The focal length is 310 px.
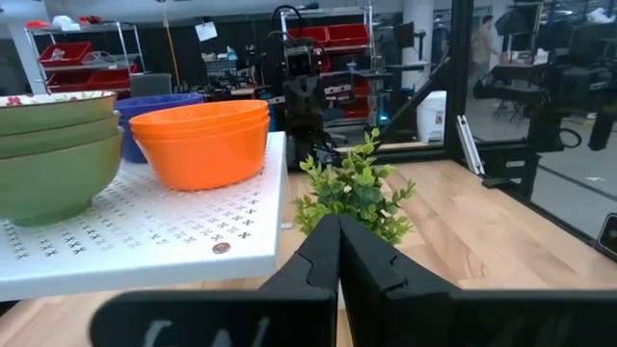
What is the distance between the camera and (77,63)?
4033 mm

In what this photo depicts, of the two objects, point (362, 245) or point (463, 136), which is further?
point (463, 136)

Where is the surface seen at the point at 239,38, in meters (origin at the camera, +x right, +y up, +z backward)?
(-0.971, 1.879, -4.213)

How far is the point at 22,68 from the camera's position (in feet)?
12.995

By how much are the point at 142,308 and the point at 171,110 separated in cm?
31.4

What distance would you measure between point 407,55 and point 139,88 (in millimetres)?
3226

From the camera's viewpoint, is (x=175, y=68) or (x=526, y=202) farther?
(x=175, y=68)

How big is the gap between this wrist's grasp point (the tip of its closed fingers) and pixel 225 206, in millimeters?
141

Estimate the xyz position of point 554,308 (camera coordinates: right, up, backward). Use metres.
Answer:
(0.027, -0.015, -0.035)

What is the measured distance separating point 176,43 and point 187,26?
0.268 m

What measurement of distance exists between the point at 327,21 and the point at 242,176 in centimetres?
447.0

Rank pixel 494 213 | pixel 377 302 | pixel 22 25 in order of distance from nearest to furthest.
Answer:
pixel 377 302 < pixel 494 213 < pixel 22 25

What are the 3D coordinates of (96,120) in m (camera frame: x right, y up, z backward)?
(-0.147, 0.039, -0.213)

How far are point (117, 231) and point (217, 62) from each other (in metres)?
4.419

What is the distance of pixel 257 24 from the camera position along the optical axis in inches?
165.54

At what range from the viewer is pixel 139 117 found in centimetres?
28.1

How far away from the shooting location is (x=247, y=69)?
13.981 ft

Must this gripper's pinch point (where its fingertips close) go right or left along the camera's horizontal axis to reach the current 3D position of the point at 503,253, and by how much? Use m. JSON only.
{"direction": "right", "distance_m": 0.241}

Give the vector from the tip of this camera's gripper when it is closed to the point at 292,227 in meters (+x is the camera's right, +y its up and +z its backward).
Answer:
(-0.040, -0.063, -0.392)

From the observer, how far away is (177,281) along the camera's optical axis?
0.170 m

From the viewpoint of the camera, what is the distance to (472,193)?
58.7 cm

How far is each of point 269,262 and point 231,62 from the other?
14.596 ft

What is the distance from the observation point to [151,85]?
3114 mm

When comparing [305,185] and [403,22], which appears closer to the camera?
[305,185]

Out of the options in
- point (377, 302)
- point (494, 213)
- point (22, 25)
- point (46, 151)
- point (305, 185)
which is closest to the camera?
point (377, 302)

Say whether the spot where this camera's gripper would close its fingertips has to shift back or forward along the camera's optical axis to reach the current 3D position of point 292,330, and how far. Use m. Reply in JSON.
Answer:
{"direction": "back", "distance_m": 0.074}

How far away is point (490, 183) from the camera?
2.004 ft
